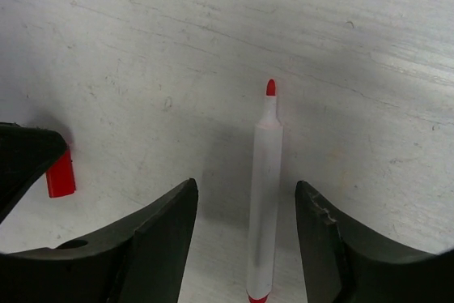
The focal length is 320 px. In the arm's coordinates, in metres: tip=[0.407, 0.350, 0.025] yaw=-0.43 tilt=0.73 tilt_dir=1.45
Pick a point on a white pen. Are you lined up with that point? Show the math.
White pen: at (261, 228)
Spot straight below the gripper: (249, 185)
Error right in the picture ≈ 0.007 m
Error up in the picture ≈ -0.020 m
Picture right, in the arm's axes = (cos(yaw), sin(yaw)) = (cos(-0.43), sin(-0.43)) = (0.909, -0.417)
Picture up, in the arm's axes = (-sin(yaw), cos(yaw)) = (0.417, 0.909)
Move = error right × picture right + error up × picture up = 0.007 × (0.909, -0.417) + (-0.020) × (0.417, 0.909) = (-0.002, -0.021) m
New position = tip + move = (0.407, 0.350) + (-0.002, -0.021) = (0.405, 0.329) m
Distance to move = √((-0.002)² + (-0.021)²) = 0.021 m
Lined up (within 0.02 m)? 0.021 ≥ 0.02, so no
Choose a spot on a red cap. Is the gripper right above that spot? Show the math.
Red cap: at (60, 181)
Spot straight below the gripper: (249, 185)
Error right in the picture ≈ -0.110 m
Error up in the picture ≈ -0.005 m
Picture right, in the arm's axes = (cos(yaw), sin(yaw)) = (cos(-0.43), sin(-0.43)) = (0.909, -0.417)
Picture up, in the arm's axes = (-sin(yaw), cos(yaw)) = (0.417, 0.909)
Move = error right × picture right + error up × picture up = -0.110 × (0.909, -0.417) + (-0.005) × (0.417, 0.909) = (-0.102, 0.041) m
New position = tip + move = (0.407, 0.350) + (-0.102, 0.041) = (0.305, 0.391) m
Distance to move = √((-0.102)² + 0.041²) = 0.110 m
Lined up (within 0.02 m)? 0.110 ≥ 0.02, so no
